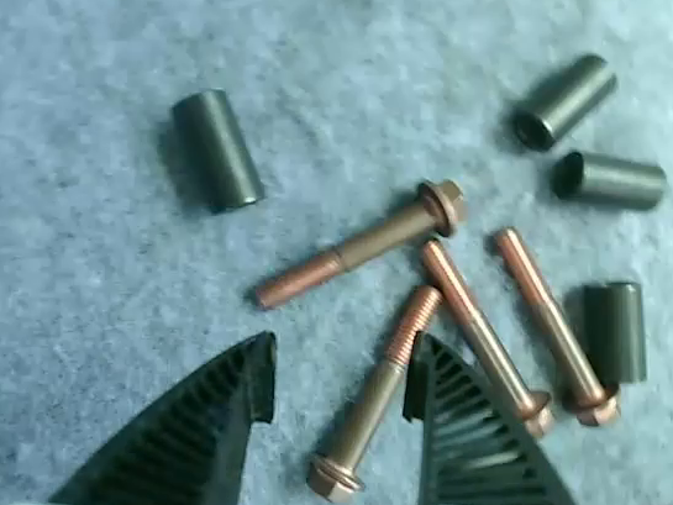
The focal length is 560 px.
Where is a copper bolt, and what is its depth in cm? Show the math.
Pixel: (334, 479)
Edges: (327, 498), (414, 291)
Span in the image = √((414 − 327)² + (498 − 291)²) = 225 px
Real span ≈ 7.1 cm
Depth = focal length × real span ÷ span in the image = 560 × 7.1 ÷ 225 = 17.7 cm
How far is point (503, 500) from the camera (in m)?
0.081
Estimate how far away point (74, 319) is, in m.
0.165
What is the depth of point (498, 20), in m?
0.198
